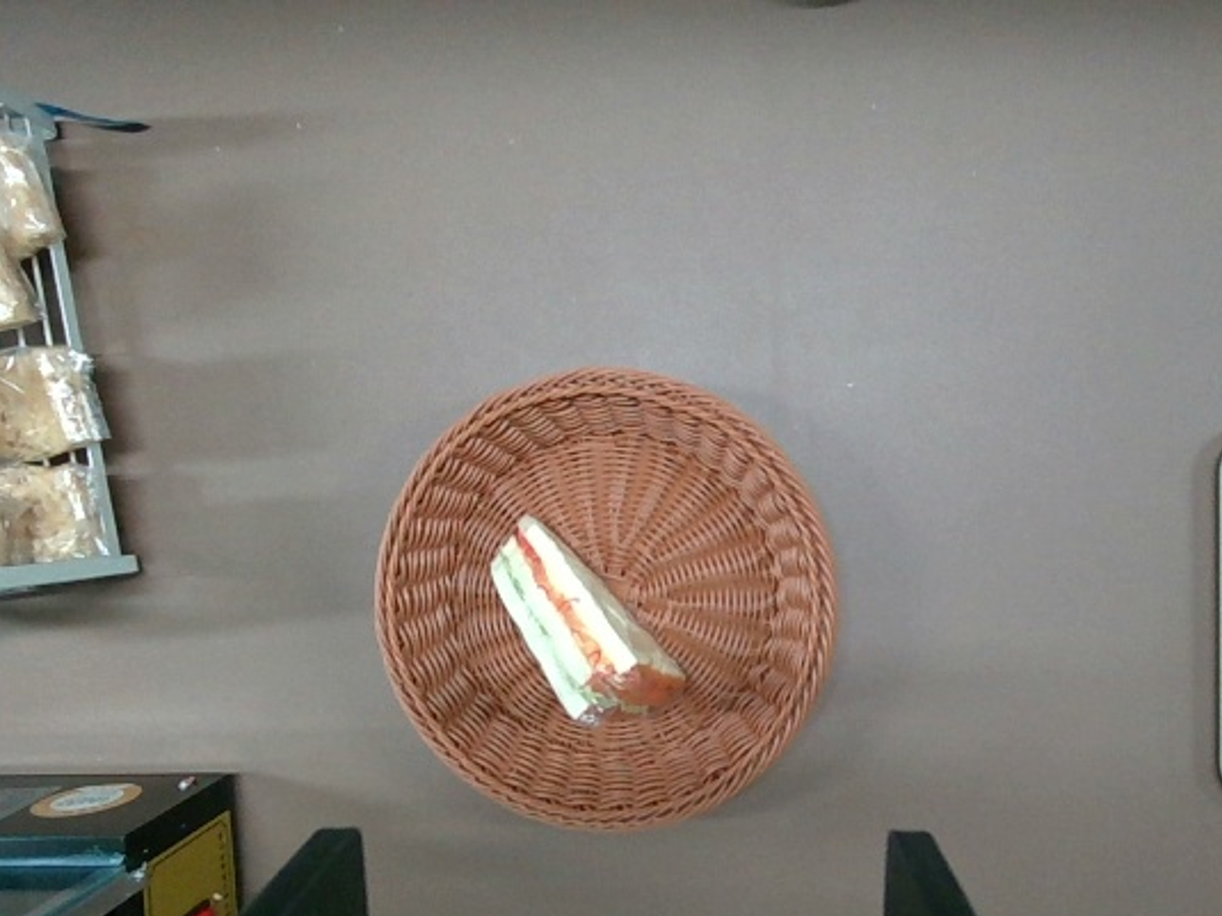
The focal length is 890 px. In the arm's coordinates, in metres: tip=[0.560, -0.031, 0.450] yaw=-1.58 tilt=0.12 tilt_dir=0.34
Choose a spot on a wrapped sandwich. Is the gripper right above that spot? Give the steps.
Wrapped sandwich: pixel (583, 622)
Where the gripper would land: (704, 603)
Gap right in the picture ≈ -0.067 m
Gap up in the picture ≈ -0.002 m
Picture right, in the arm's axes = (cos(yaw), sin(yaw)) = (cos(-1.58), sin(-1.58)) = (-0.009, -1.000)
Picture up, in the arm's axes = (-sin(yaw), cos(yaw)) = (1.000, -0.009)
Move = gap right * picture right + gap up * picture up = -0.067 * (-0.009, -1.000) + (-0.002) * (1.000, -0.009) = (-0.001, 0.067) m
Target = tip + move = (0.560, -0.031) + (-0.001, 0.067) = (0.559, 0.036) m
Distance to move = sqrt((-0.001)^2 + 0.067^2) = 0.067 m
Lined up (within 0.02 m)? 0.067 >= 0.02, so no
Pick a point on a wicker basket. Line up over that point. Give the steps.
Wicker basket: pixel (716, 458)
Where the gripper would land: (704, 603)
Gap right in the picture ≈ 0.009 m
Gap up in the picture ≈ 0.097 m
Picture right, in the arm's axes = (cos(yaw), sin(yaw)) = (cos(-1.58), sin(-1.58)) = (-0.009, -1.000)
Picture up, in the arm's axes = (-sin(yaw), cos(yaw)) = (1.000, -0.009)
Move = gap right * picture right + gap up * picture up = 0.009 * (-0.009, -1.000) + 0.097 * (1.000, -0.009) = (0.097, -0.010) m
Target = tip + move = (0.560, -0.031) + (0.097, -0.010) = (0.657, -0.041) m
Distance to move = sqrt(0.097^2 + (-0.010)^2) = 0.098 m
Lined up before the move (within 0.02 m)? 0.098 >= 0.02, so no
